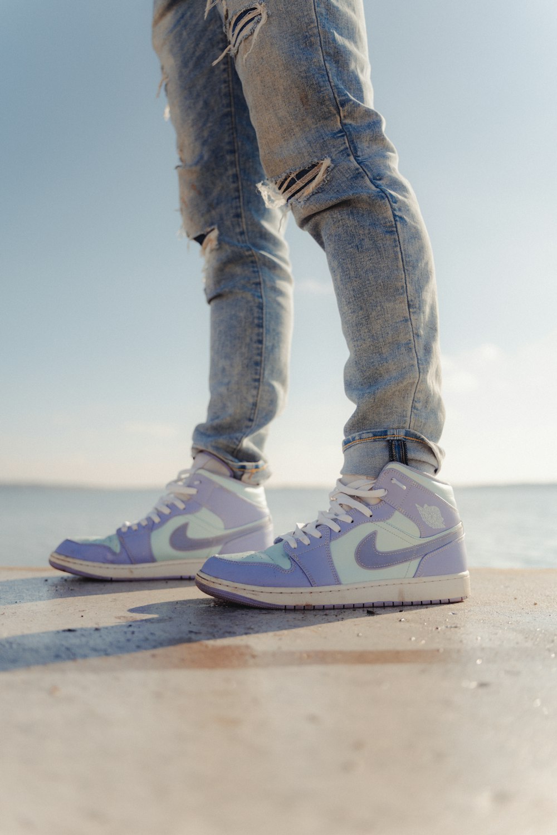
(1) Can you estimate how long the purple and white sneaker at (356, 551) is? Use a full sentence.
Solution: Along its longest axis, the purple and white sneaker at (356, 551) measures 29 centimeters.
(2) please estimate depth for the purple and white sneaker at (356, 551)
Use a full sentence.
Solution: The scene depth at the purple and white sneaker at (356, 551) is 80 centimeters.
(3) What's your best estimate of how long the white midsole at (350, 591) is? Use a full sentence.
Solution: Physically, the white midsole at (350, 591) is about 28 centimeters in length.
